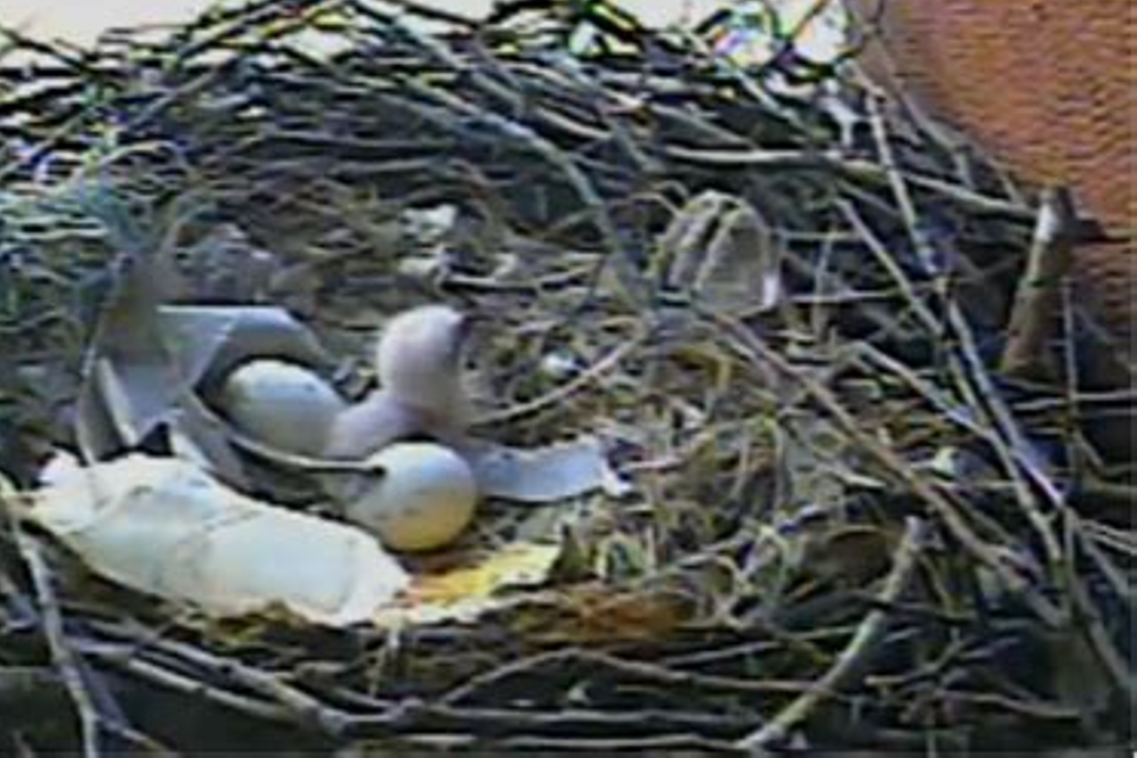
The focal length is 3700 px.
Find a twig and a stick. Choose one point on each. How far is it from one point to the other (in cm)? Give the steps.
Twig: at (1040, 285), depth ≈ 168.2 cm
Stick: at (851, 652), depth ≈ 143.7 cm
Gap across the image ≈ 18.4 cm
Depth gap = 168.2 - 143.7 = 24.5 cm
Distance = √(gap across the image² + depth gap²) = √(18.4² + 24.5²) = 30.6 cm
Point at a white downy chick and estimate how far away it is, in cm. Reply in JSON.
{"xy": [411, 386], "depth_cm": 174.1}
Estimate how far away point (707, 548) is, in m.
1.546
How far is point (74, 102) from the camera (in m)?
2.034
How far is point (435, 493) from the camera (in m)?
1.670
